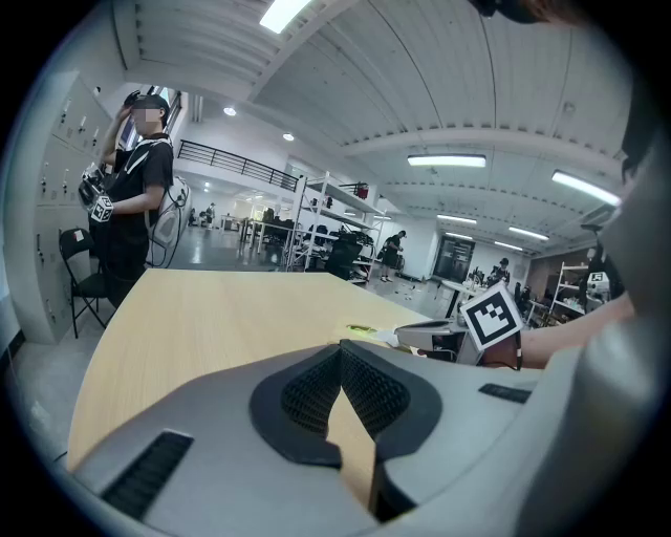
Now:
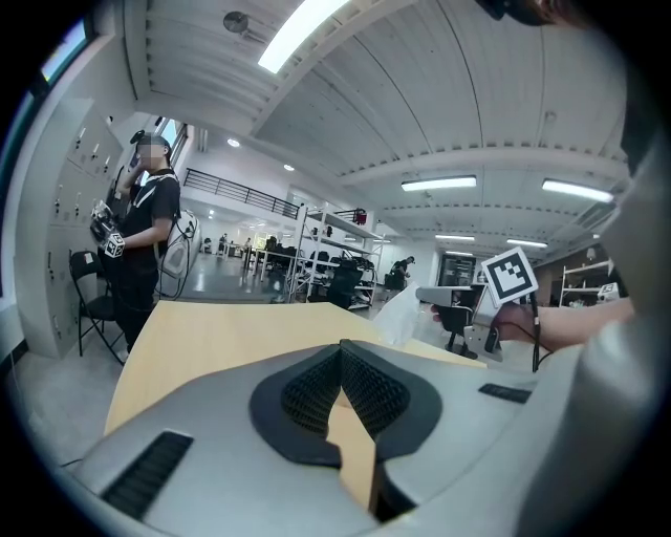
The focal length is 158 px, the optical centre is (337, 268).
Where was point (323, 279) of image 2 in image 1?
[321, 252]
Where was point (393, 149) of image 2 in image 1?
[401, 120]
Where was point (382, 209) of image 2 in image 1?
[385, 183]
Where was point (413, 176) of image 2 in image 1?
[420, 150]
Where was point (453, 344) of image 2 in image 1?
hidden
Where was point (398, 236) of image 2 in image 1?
[399, 213]
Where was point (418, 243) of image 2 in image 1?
[419, 222]
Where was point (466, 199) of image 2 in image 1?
[472, 181]
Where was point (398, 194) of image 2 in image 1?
[403, 168]
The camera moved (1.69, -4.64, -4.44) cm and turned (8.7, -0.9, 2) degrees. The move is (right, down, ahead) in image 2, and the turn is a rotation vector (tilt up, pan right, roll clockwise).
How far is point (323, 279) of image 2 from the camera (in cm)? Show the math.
Match in image 1: (321, 252)
Lens distortion: small
Without the rotation = (321, 252) rotated by (-8.7, 0.9, -2) degrees = (323, 277)
Parallax in y = 277 − 279 = -2 px, too small to triangulate
Estimated depth ≈ 261.4 cm
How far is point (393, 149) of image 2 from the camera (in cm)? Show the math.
Match in image 1: (401, 120)
Lens distortion: too large to triangulate
Estimated depth ≈ 189.6 cm
